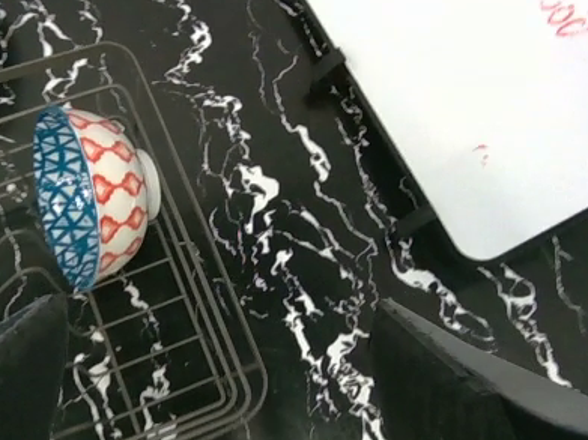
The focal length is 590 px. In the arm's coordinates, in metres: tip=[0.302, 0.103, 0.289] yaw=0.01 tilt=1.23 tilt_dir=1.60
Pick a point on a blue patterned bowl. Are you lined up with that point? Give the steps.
Blue patterned bowl: at (98, 185)
Where the gripper would land, going straight down: (232, 405)
Error right in the image ≈ -0.071 m
Error up in the image ≈ 0.108 m
Image right, in the arm's axes = (cos(yaw), sin(yaw)) = (cos(0.01), sin(0.01)) = (1.000, 0.010)
Image up, in the arm's axes = (-sin(yaw), cos(yaw)) = (-0.010, 1.000)
Move = error right × image right + error up × image up = -0.071 × (1.000, 0.010) + 0.108 × (-0.010, 1.000) = (-0.072, 0.107) m
Goal = tip + move = (0.302, 0.103) + (-0.072, 0.107) = (0.230, 0.210) m
Distance to move = √((-0.072)² + 0.107²) = 0.129 m
Lined up (within 0.02 m)? 0.129 ≥ 0.02, so no
